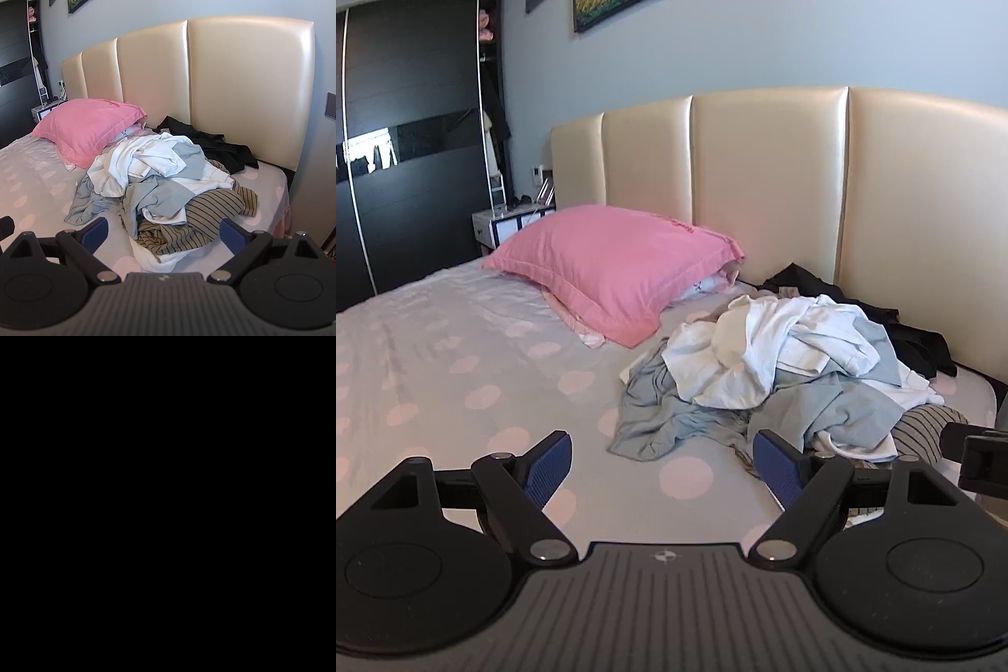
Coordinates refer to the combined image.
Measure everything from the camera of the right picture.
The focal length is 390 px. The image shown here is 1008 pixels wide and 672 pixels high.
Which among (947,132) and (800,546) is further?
(947,132)

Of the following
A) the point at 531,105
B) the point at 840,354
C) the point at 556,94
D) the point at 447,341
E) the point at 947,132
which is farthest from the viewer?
the point at 531,105

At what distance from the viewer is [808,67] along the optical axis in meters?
0.72

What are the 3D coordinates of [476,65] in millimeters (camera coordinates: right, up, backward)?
(-1182, 1671, -1723)

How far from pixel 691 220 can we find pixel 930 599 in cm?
112.0

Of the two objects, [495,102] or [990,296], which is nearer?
[990,296]

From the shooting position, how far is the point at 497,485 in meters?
0.08

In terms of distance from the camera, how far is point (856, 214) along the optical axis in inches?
28.39

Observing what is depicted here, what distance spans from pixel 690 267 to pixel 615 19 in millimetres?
1079

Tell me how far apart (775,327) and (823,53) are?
0.72m

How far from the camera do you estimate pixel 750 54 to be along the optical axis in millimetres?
817

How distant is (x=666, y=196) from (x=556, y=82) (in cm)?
102.9

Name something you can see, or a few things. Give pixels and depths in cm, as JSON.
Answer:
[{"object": "bed", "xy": [404, 362], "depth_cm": 74.5}]

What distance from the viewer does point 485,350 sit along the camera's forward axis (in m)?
0.78

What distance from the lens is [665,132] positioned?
3.391 ft

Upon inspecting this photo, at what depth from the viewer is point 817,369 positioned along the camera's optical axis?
16.36 inches

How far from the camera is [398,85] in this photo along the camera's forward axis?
144.3 centimetres

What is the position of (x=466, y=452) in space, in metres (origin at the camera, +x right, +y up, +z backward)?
(-0.307, -0.171, -0.504)
